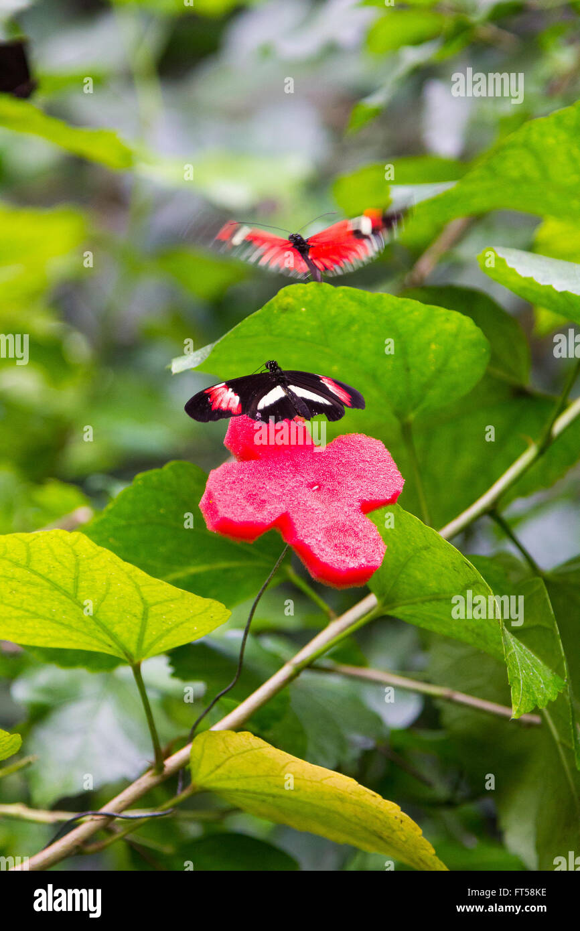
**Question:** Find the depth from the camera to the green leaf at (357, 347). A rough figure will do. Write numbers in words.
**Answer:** Forty-two centimetres

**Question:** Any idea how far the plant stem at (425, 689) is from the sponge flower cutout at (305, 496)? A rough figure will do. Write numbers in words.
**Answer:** Sixteen centimetres

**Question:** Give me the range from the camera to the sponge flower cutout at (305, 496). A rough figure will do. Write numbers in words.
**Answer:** Thirty-seven centimetres

